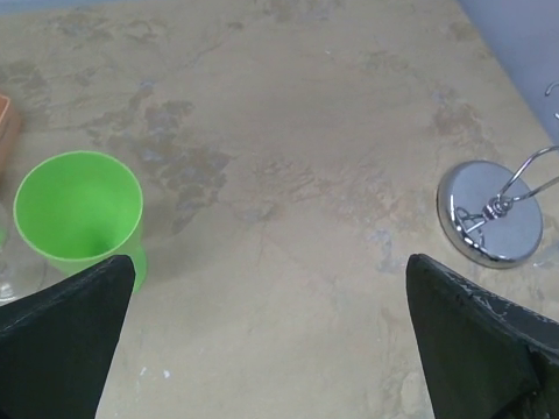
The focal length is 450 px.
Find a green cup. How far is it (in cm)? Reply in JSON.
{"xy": [79, 213], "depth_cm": 37.2}
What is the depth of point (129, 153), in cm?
51.4
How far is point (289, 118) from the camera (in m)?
0.587
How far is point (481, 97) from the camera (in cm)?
69.1
